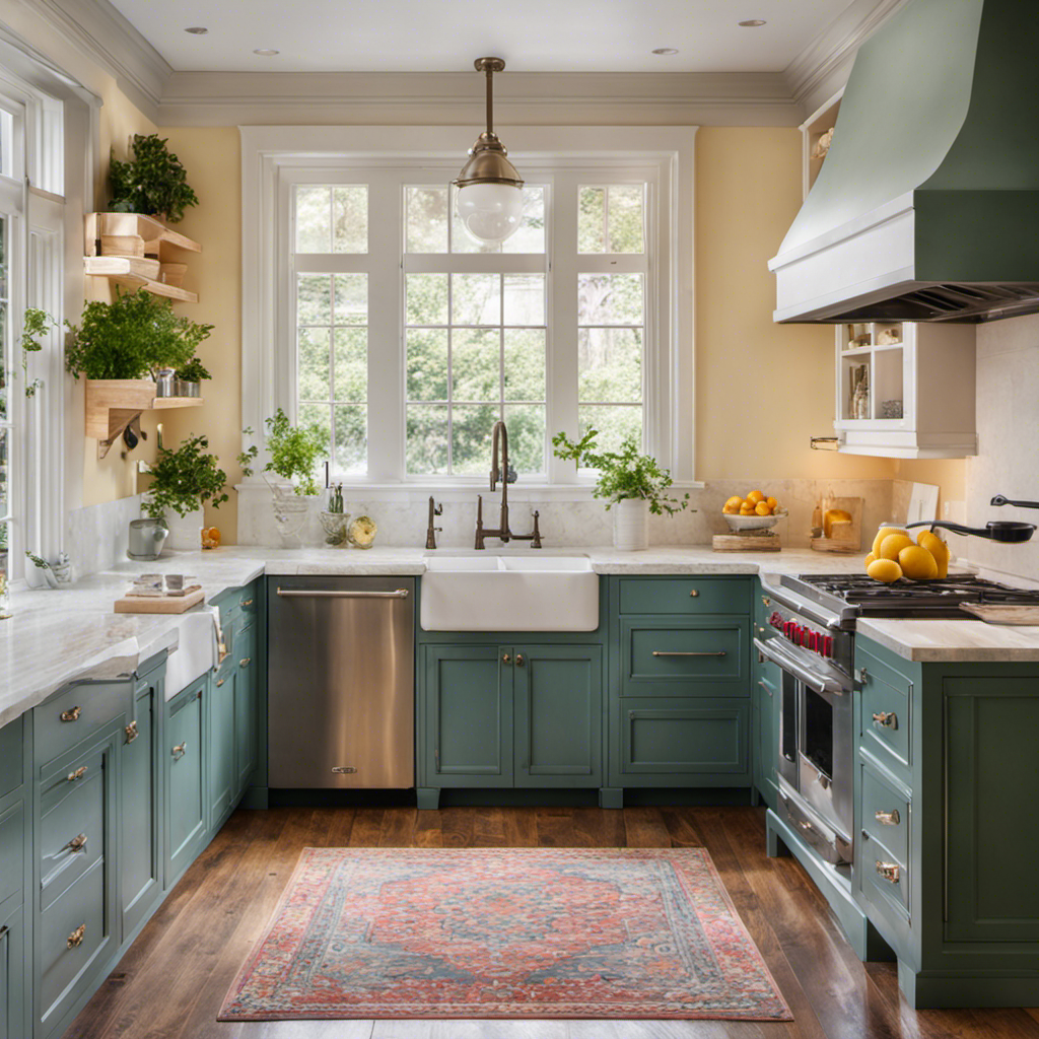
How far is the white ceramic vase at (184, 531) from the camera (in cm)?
438.7
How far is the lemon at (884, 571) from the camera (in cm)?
327.1
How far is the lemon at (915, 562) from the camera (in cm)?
329.7
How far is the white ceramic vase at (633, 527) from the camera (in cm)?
440.6
